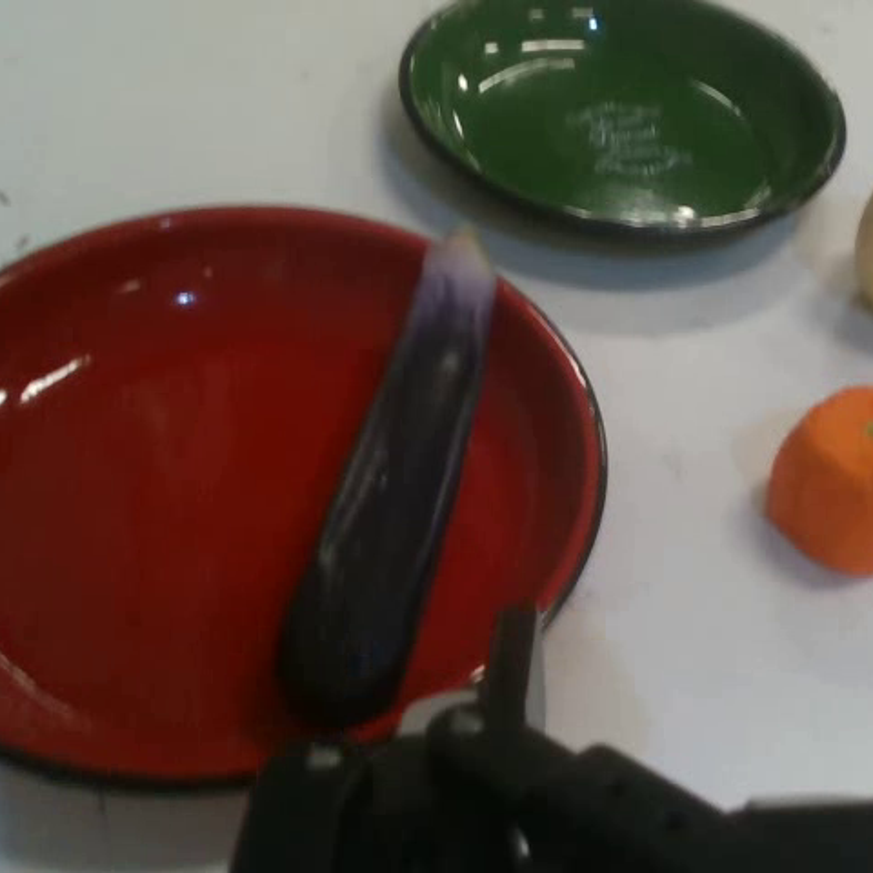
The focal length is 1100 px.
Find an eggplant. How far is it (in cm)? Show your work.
Location: (361, 595)
Edges: (349, 464), (454, 499)
Apparent size = √((454 − 349)² + (499 − 464)²) = 111 px
Real size ≈ 3.5 cm
Distance from the camera = focal length × real size ÷ apparent size = 1100 × 3.5 ÷ 111 = 34.7 cm
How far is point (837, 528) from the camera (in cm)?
39.0
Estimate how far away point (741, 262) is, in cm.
52.1
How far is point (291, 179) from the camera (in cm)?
51.9
